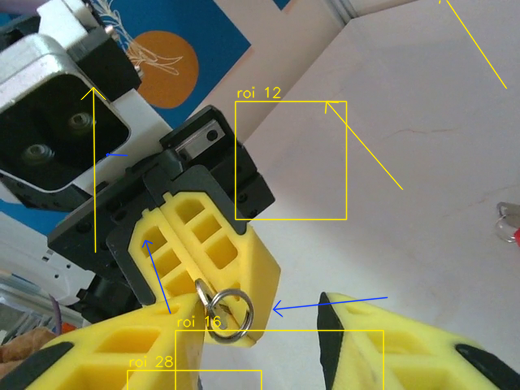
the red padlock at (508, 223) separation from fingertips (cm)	26.1
